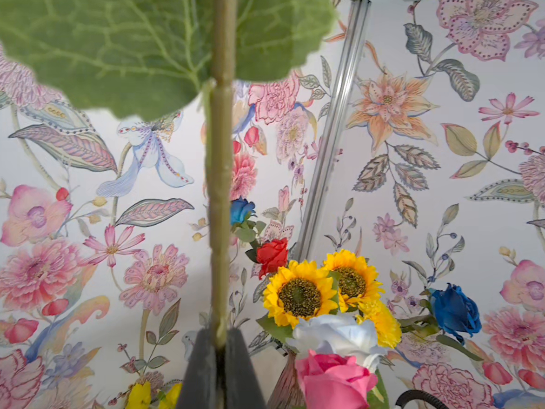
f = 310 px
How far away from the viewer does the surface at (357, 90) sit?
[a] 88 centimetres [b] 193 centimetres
a

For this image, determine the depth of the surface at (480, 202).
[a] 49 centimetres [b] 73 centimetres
b

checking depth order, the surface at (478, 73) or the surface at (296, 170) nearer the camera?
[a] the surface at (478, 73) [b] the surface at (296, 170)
a

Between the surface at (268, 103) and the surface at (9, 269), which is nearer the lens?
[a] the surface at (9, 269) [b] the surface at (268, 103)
a

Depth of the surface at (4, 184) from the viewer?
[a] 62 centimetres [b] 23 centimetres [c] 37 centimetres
c

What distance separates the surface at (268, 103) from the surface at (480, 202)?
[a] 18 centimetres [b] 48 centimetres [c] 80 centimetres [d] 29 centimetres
b

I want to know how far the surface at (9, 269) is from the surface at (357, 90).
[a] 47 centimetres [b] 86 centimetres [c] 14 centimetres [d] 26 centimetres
b

